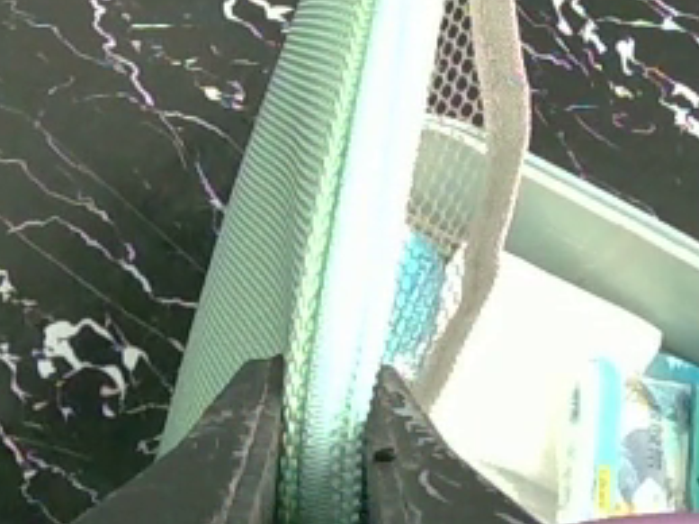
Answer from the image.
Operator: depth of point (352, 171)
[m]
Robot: 0.130
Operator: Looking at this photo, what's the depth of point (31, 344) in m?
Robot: 0.423
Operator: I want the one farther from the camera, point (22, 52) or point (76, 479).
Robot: point (22, 52)
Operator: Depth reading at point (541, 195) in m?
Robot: 0.412
